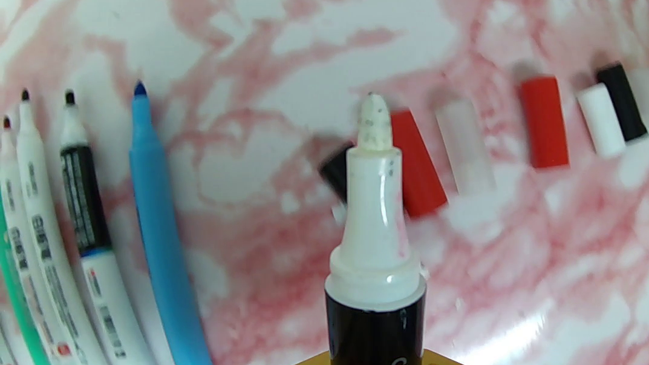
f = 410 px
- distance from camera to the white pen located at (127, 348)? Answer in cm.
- 12.2 centimeters or so.
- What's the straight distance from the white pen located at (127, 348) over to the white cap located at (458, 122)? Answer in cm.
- Around 15.7 centimeters, point to point.
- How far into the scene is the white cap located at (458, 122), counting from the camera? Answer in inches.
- The camera is 6.1 inches from the white cap located at (458, 122).
